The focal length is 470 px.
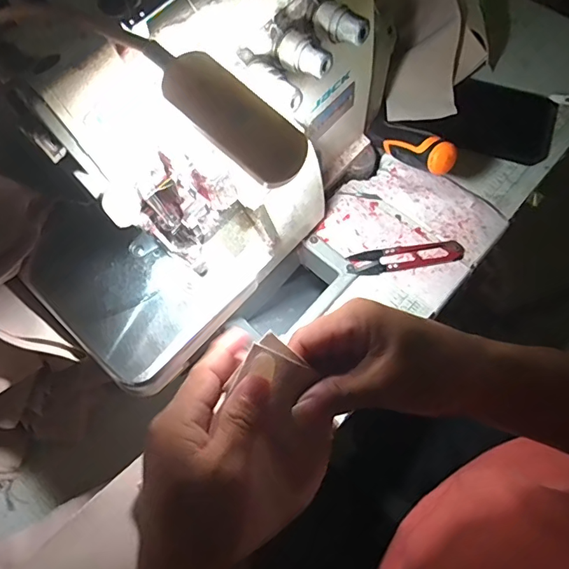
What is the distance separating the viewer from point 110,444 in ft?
1.290

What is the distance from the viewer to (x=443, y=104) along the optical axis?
18.97 inches

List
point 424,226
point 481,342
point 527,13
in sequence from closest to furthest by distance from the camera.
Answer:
point 481,342 < point 424,226 < point 527,13

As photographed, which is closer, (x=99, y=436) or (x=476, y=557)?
(x=476, y=557)

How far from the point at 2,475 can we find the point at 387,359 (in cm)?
33.8

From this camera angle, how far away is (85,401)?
1.299ft

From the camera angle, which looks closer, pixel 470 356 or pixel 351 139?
pixel 470 356

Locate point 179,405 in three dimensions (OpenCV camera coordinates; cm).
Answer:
(-5.1, 5.9, 22.9)

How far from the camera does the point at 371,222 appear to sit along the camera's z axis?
45.0 centimetres

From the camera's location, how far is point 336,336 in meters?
0.244

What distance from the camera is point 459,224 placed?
0.440 metres

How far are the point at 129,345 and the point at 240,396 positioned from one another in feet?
0.387

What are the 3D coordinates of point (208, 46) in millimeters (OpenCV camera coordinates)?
(-43, -136, 266)

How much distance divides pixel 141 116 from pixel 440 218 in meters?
0.294

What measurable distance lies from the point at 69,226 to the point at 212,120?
0.177 metres

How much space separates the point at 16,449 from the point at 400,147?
418mm

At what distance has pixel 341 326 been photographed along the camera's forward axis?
9.59 inches

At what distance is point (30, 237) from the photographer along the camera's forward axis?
34.0 cm

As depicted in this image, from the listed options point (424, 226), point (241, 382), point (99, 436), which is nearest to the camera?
point (241, 382)

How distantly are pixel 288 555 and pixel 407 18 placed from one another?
1.892ft

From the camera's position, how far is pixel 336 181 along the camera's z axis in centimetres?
46.6

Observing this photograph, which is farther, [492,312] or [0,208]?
[492,312]

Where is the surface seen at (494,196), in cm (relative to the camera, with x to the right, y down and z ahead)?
(20.5, -8.6, 45.8)
